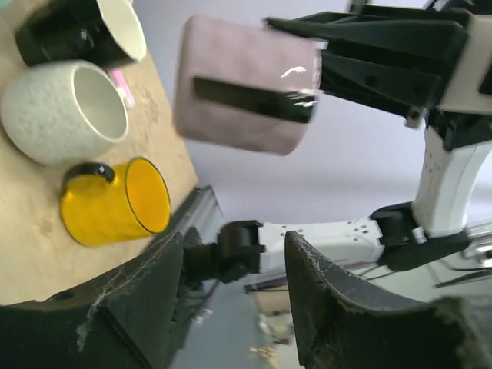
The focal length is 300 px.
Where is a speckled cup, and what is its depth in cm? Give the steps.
Position in the image: (64, 114)
Opposite edges: (52, 63), (73, 162)
Span in pixels = sqrt((73 - 52)^2 + (162 - 63)^2) = 101 px
Physical span ≈ 8.9 cm
Distance from the camera = focal length * physical span / span in pixels = 300 * 8.9 / 101 = 26.4 cm
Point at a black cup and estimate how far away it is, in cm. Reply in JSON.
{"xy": [100, 32], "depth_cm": 28.5}
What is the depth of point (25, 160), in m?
0.289
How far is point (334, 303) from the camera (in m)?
0.066
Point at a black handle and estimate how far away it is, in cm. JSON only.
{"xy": [100, 169], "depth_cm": 27.9}
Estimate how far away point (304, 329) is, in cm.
9.8
